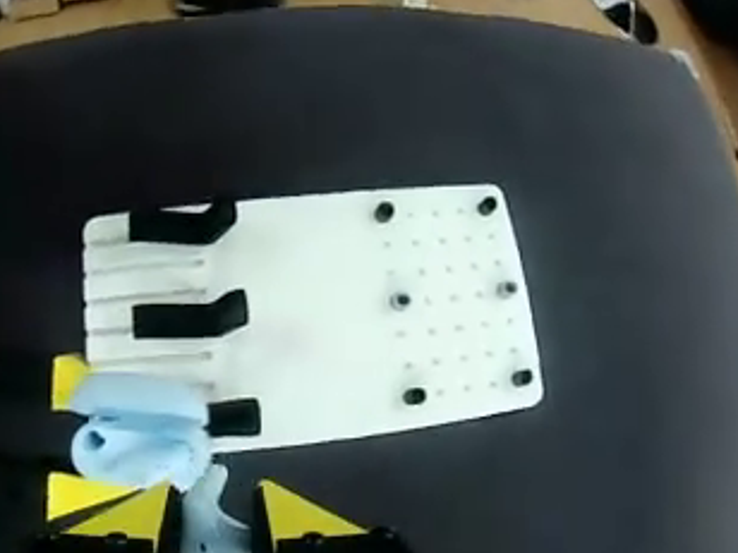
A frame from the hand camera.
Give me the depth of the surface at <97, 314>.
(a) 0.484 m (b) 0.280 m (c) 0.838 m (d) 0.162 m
(b) 0.280 m

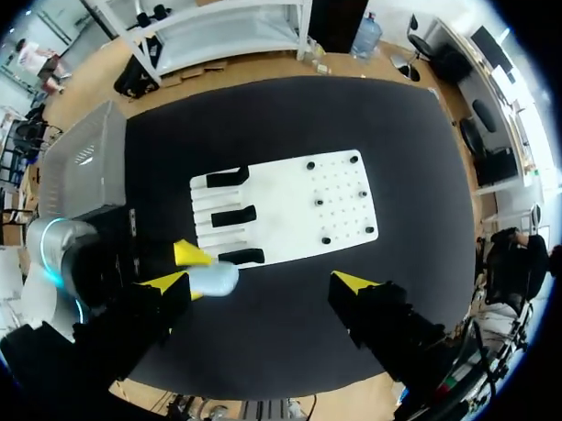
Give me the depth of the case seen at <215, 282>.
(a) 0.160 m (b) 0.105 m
(a) 0.160 m

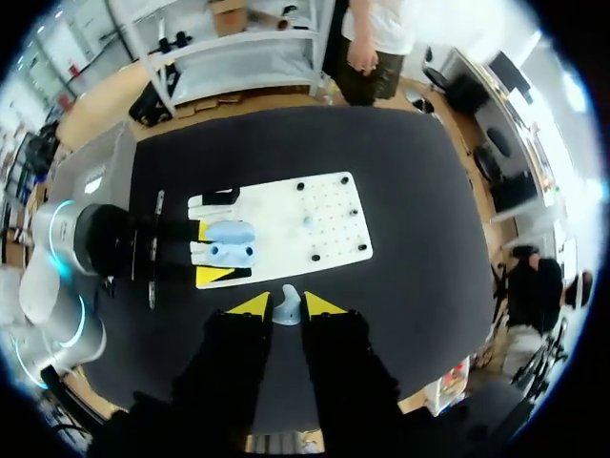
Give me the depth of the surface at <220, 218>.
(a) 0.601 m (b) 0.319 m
(b) 0.319 m

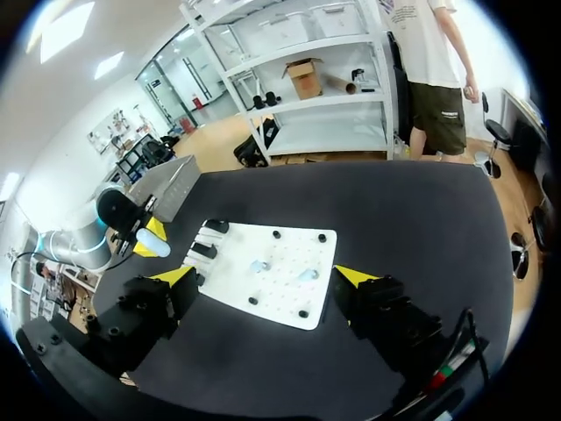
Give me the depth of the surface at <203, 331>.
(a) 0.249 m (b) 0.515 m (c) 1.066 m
(a) 0.249 m

